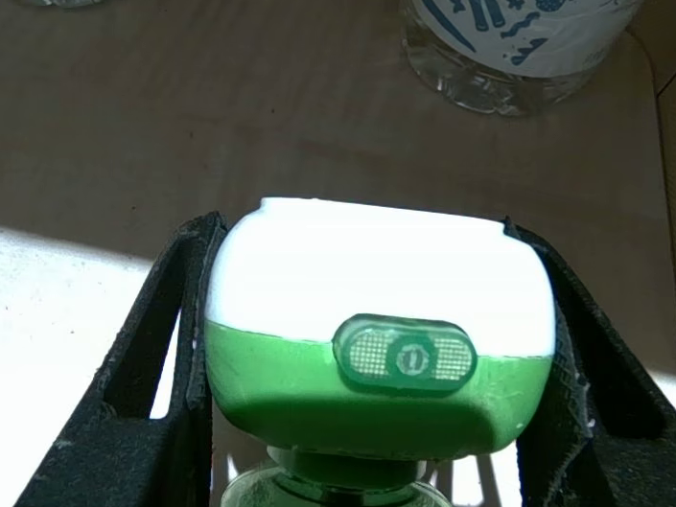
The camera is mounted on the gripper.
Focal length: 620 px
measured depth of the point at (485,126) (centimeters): 20.8
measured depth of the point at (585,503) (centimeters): 7.0
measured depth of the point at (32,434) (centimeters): 14.1
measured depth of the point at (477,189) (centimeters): 19.5
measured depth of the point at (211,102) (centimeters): 19.5
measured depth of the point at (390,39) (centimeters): 22.0
